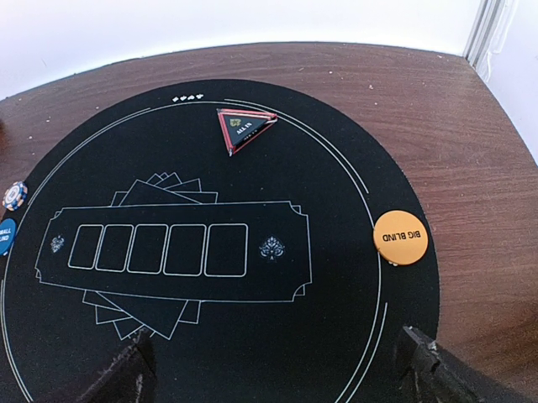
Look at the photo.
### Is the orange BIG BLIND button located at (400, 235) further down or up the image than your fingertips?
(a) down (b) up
(b) up

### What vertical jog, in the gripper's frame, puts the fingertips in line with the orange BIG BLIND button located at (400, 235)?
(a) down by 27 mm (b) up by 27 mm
(a) down by 27 mm

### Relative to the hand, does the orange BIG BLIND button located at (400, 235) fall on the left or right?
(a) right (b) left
(a) right

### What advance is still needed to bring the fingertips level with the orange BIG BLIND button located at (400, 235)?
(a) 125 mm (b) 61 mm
(a) 125 mm

